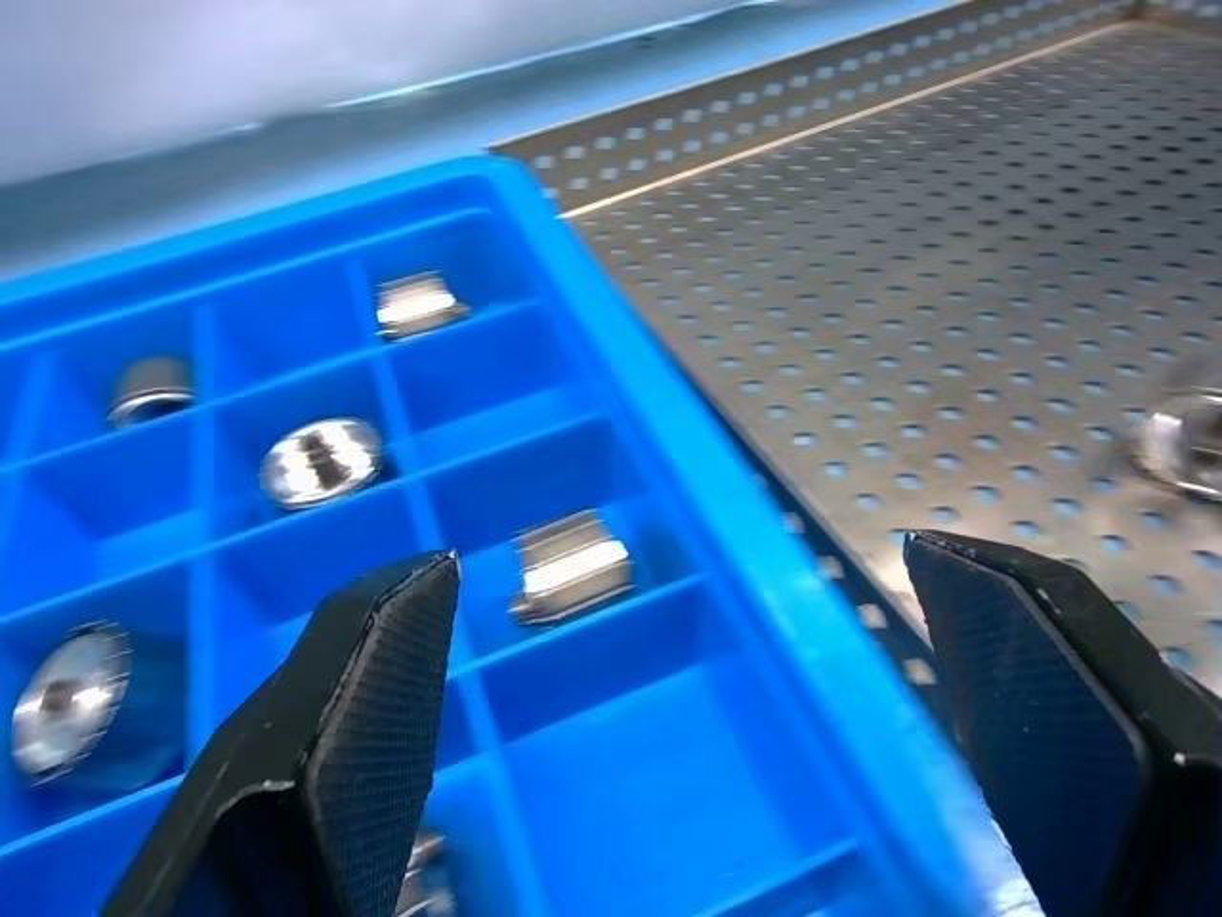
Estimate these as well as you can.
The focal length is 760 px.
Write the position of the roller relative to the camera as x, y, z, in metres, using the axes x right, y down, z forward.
[-0.009, 0.022, 0.160]

